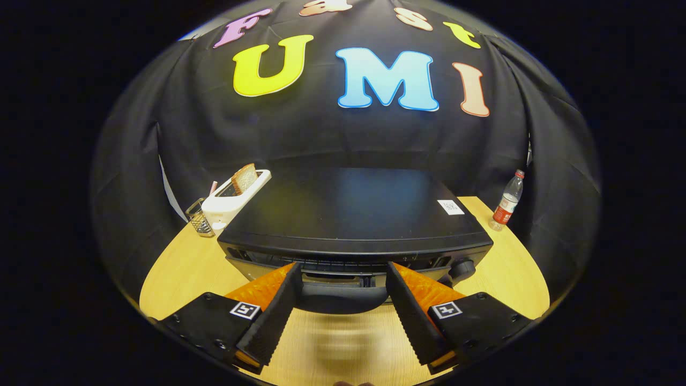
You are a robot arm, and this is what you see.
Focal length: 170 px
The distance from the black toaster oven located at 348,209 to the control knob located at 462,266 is 15.6 centimeters.
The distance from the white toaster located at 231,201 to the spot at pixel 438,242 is 32.4 centimeters.
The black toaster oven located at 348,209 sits 20.2 centimeters from the camera.
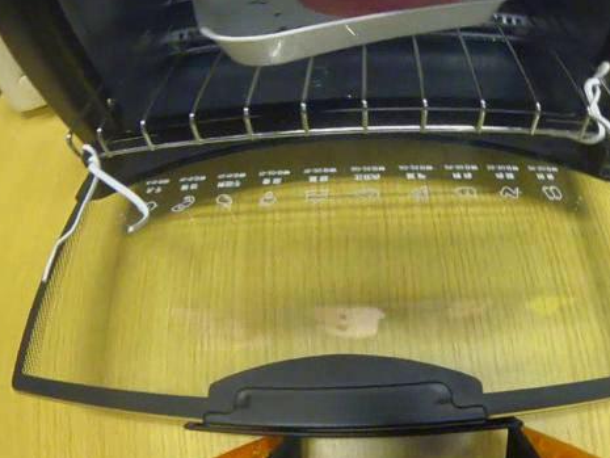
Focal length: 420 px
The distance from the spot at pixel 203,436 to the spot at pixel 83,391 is 7.2 centimeters.
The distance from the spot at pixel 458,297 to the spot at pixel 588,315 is 6.1 centimeters.
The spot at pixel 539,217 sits 19.0 centimeters from the camera.
